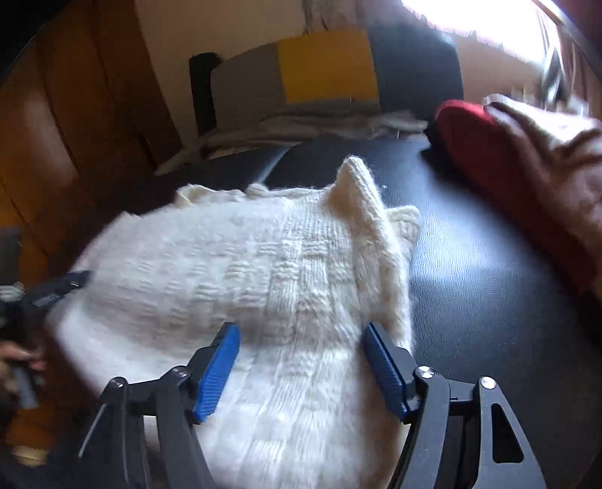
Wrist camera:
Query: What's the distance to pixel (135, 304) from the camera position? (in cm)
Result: Approx. 14.8 centimeters.
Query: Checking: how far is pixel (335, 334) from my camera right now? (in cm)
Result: Approx. 11.6 centimeters.
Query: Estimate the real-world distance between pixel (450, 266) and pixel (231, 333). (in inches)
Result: Approx. 7.2 inches.
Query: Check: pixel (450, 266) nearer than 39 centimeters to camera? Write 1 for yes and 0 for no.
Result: 1
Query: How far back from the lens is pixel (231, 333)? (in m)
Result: Approx. 0.109 meters.
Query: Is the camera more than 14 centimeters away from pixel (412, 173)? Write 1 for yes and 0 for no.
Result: 1
